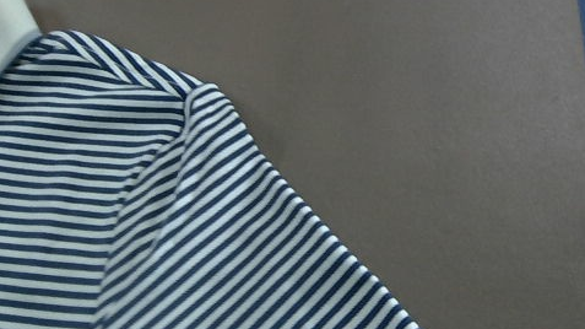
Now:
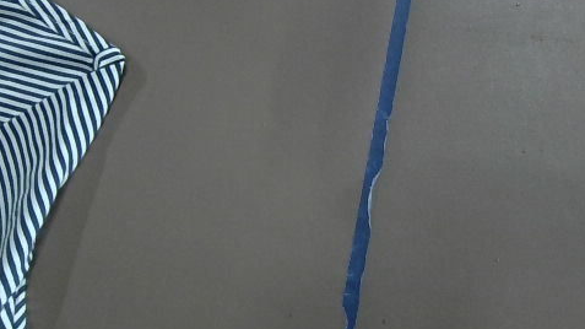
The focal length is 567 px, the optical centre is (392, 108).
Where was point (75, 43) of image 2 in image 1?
[157, 88]
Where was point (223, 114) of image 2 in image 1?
[378, 145]
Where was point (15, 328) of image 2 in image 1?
out of view
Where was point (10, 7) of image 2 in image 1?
[68, 61]
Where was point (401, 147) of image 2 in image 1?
out of view
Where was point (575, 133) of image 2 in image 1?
out of view
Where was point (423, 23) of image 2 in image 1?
out of view
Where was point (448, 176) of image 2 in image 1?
out of view
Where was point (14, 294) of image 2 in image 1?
out of view
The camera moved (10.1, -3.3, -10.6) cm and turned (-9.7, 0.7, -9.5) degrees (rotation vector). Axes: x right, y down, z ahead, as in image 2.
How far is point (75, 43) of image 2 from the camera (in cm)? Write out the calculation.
Match in image 1: (157, 88)
Lens distortion: small
Corrected for the turn = (157, 88) rotated by (9.7, -0.7, 9.5) degrees = (157, -50)
Disparity in y = -50 - 43 = -93 px
Pixels from centre = -50 - 108 = -158 px
Depth = (focal length * move down - pixels from centre * move ahead) / disparity = (567 * (-3.3) - (-158) * (-10.6)) / (-93) = (-1871.1 - 1674.8) / (-93) = -3545.9 / (-93) = 38.1 cm
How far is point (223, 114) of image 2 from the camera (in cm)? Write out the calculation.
Match in image 1: (378, 145)
Lens distortion: small
Corrected for the turn = (378, 145) rotated by (9.7, -0.7, 9.5) degrees = (373, 46)
Disparity in x = 373 - 223 = 150 px
Pixels from centre = 373 - 392 = -19 px
Depth = (focal length * move right - pixels from centre * move ahead) / disparity = (567 * 10.1 - (-19) * (-10.6)) / 150 = (5726.7 - 201.4) / 150 = 5525.3 / 150 = 36.8 cm
